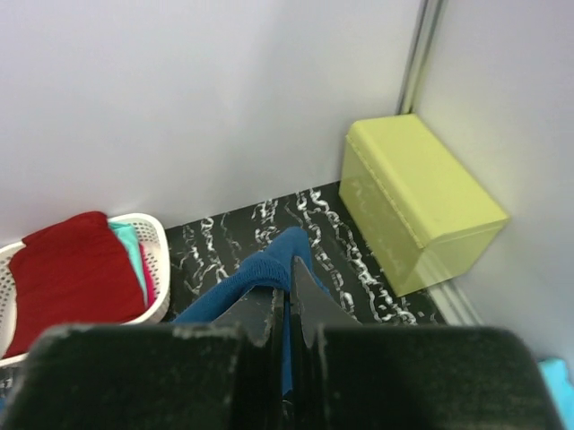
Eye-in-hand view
1. Is the spot at pixel column 545, row 113 nearer to the camera than the spot at pixel column 439, row 76, or the other way round? Use a full sentence.
Looking at the spot at pixel column 439, row 76 and the spot at pixel column 545, row 113, the camera sits closer to the spot at pixel column 545, row 113.
2. what is distance between the spot at pixel column 439, row 76 and the spot at pixel column 2, row 263
[cm] Use a full sentence.
From the spot at pixel column 439, row 76 to the spot at pixel column 2, row 263 it is 87.9 cm.
3. Along the viewing direction, how far away is the spot at pixel column 47, row 210 in cm? Use a full sentence.
In camera coordinates, the spot at pixel column 47, row 210 has a depth of 64.0 cm.
4. How far is the spot at pixel column 118, row 291 from me, looking through this camera in cm? Use a full sentence.
From where the picture was taken, the spot at pixel column 118, row 291 is about 64.0 cm away.
5. How far does the camera sit from the spot at pixel column 2, row 263 in cm? Use a full sentence.
In this image, the depth of the spot at pixel column 2, row 263 is roughly 66.9 cm.
